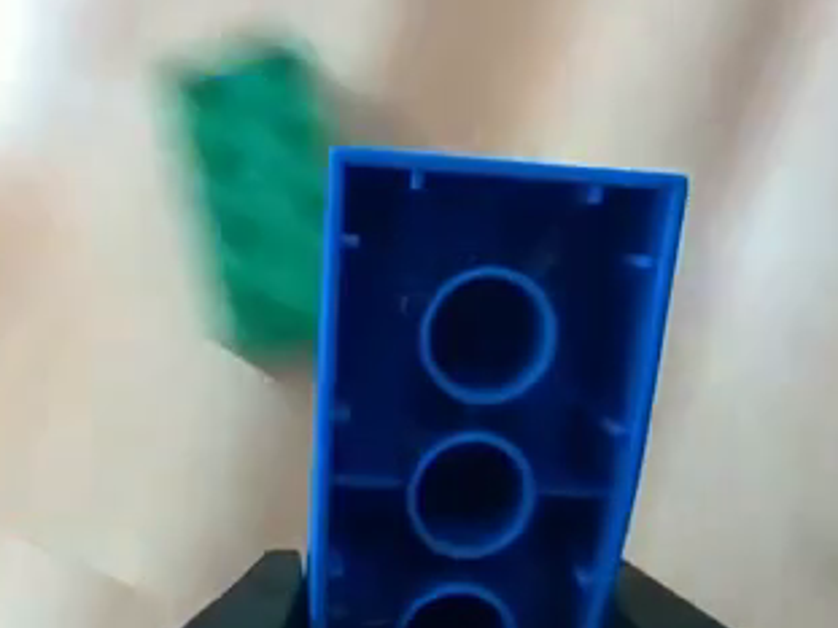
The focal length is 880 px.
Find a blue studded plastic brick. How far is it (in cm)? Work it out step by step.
Position in the image: (497, 257)
Edges: (315, 462), (635, 487)
Size in pixels = √((635 − 315)² + (487 − 462)²) = 321 px
Physical size ≈ 3.0 cm
Distance = focal length × physical size ÷ size in pixels = 880 × 3.0 ÷ 321 = 8.2 cm
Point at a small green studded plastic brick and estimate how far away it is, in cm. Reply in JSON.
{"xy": [251, 103], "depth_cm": 18.1}
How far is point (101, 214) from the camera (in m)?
0.21
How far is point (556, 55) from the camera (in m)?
0.19
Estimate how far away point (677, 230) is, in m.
0.08
